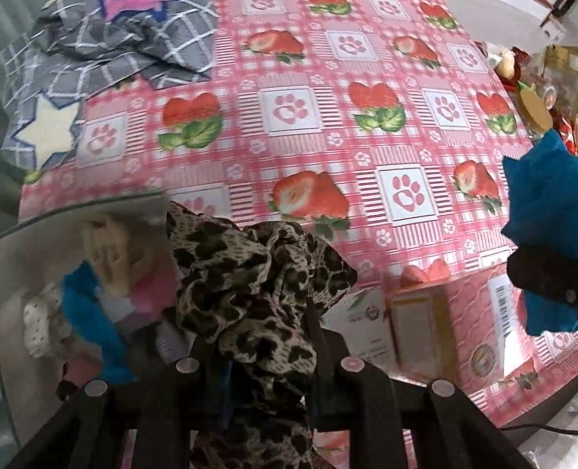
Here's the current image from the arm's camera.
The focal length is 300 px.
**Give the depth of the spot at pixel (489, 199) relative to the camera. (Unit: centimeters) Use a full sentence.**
In camera coordinates, the spot at pixel (489, 199) has a depth of 36.0 centimeters.

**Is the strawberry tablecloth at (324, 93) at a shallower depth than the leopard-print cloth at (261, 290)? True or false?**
False.

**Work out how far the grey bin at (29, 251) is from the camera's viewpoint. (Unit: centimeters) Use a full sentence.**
The range from the camera to the grey bin at (29, 251) is 23.7 centimeters.

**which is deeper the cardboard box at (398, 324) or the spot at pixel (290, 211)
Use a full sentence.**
From the camera's viewpoint, the farther of the cardboard box at (398, 324) and the spot at pixel (290, 211) is the spot at pixel (290, 211).

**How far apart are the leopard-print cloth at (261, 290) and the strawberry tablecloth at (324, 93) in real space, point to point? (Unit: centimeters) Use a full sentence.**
The leopard-print cloth at (261, 290) and the strawberry tablecloth at (324, 93) are 35.5 centimeters apart.

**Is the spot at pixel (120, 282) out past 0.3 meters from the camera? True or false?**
False.

